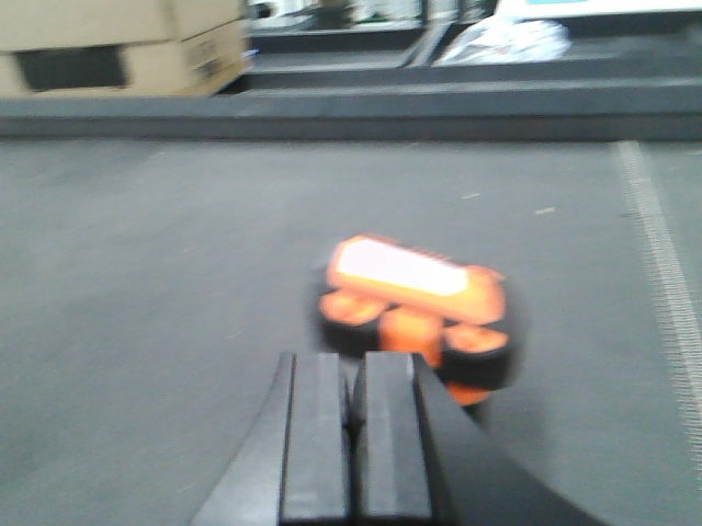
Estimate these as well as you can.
* **distant one of the spot at pixel (467, 217), the spot at pixel (233, 118):** spot at pixel (233, 118)
* **the spot at pixel (539, 459) depth (centimetres):** 37.5
* **distance camera to the spot at pixel (403, 176) (centimetres):** 77.9
* **sensor-to-spot at pixel (620, 412) distance (centimetres):** 40.0
